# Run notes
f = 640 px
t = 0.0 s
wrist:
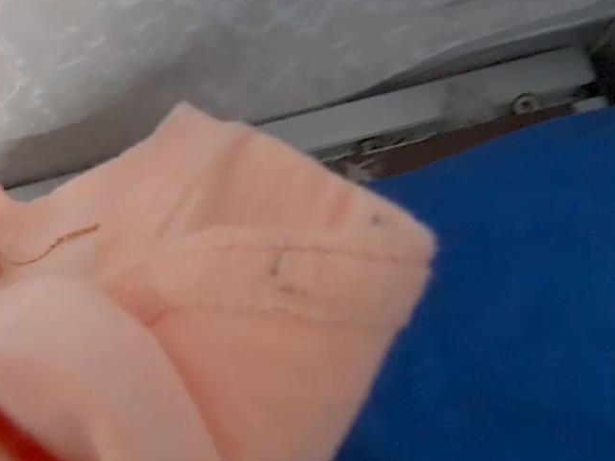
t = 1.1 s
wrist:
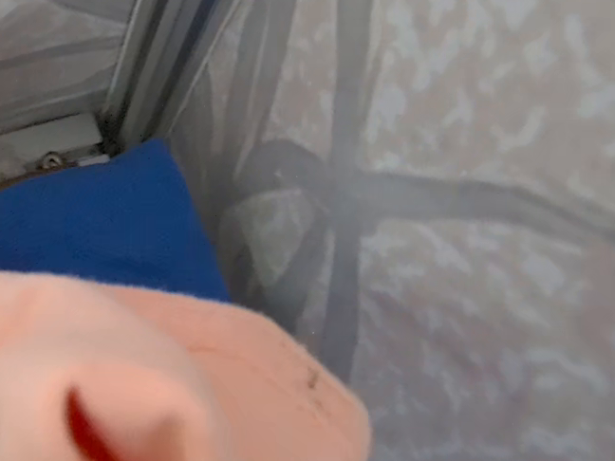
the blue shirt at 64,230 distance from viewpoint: 28.7 cm.
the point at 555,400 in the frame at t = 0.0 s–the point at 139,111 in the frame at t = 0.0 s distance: 22.2 cm.
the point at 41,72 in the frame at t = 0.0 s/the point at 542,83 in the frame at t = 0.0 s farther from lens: The point at 542,83 in the frame at t = 0.0 s.
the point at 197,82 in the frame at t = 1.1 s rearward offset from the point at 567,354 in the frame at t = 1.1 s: 12.5 cm.
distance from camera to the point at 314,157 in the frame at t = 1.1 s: 29.7 cm.
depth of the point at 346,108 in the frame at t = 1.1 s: 27.4 cm.
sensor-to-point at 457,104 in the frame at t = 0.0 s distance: 38.0 cm.
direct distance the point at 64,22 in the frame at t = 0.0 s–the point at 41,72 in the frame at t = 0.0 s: 3.5 cm.
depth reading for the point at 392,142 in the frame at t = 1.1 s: 26.0 cm.
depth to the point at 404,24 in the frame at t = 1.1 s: 23.8 cm.
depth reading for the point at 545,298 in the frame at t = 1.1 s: 22.8 cm.
